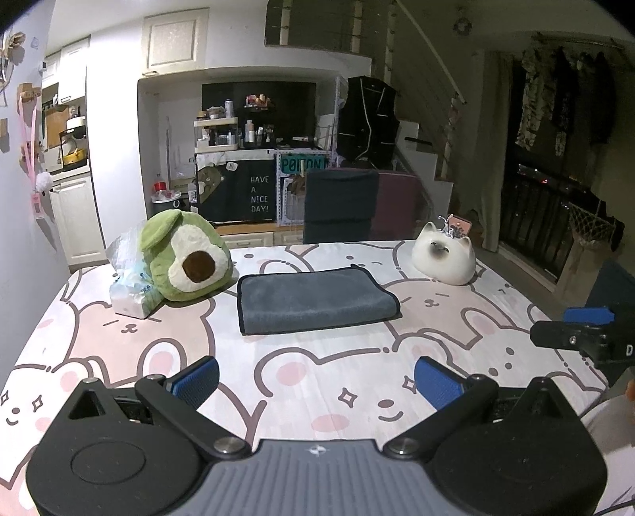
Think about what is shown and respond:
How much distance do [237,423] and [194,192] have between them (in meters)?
2.185

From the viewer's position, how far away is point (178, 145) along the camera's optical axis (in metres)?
2.065

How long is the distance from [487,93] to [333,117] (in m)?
1.882

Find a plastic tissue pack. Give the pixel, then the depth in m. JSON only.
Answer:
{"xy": [129, 278], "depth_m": 0.477}

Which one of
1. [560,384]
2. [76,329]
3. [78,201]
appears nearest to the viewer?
[560,384]

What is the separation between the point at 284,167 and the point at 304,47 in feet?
3.004

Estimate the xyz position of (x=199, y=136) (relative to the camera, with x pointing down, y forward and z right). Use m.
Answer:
(-1.139, 1.874, -0.865)

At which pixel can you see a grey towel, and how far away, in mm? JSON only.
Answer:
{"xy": [314, 301], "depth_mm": 566}

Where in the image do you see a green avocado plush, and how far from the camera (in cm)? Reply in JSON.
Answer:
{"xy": [187, 258], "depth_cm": 52.5}

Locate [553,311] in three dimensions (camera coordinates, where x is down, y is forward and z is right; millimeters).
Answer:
(174, 1844, 1930)

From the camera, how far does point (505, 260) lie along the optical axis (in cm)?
255.6

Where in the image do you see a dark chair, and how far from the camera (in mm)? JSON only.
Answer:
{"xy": [341, 206], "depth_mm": 1394}

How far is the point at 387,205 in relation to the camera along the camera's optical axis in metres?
2.071

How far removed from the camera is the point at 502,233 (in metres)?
2.741

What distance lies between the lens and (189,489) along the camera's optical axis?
4.3cm

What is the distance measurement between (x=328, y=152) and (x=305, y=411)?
206.4cm

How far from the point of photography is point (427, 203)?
2.417 m

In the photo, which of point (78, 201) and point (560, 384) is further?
point (78, 201)

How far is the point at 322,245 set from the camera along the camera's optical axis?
807 millimetres

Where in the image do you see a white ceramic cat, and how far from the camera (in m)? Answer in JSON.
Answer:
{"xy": [445, 258], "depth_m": 0.647}

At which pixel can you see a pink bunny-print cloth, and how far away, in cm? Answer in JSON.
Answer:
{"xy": [318, 381], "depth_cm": 41.5}

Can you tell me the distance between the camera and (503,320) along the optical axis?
55.2 cm

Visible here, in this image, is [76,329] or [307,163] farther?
[307,163]
